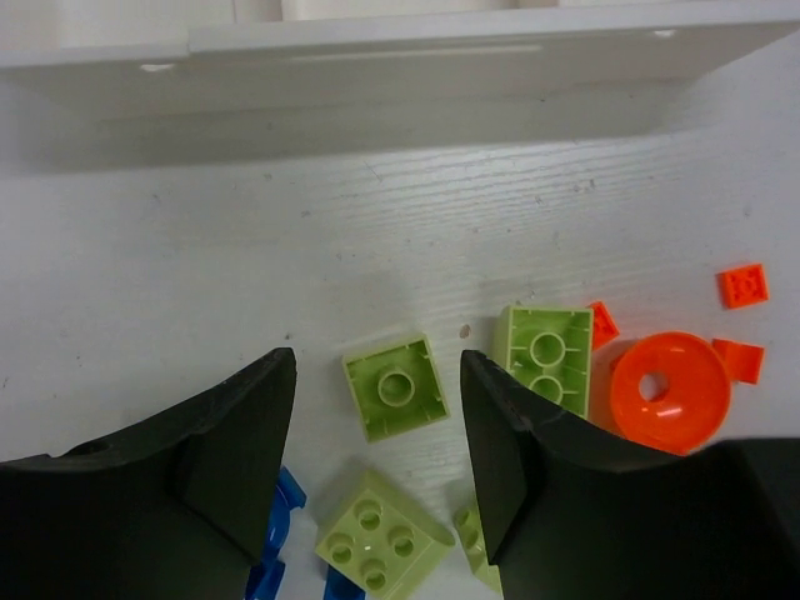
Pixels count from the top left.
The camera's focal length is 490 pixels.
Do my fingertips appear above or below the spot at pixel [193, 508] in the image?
Above.
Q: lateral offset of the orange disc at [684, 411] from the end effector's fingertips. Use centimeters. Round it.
Right: 12 centimeters.
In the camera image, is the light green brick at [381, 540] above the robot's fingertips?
No.
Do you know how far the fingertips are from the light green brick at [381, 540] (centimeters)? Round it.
Around 8 centimeters.
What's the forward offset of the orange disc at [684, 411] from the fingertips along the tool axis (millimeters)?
Around 7 millimeters.
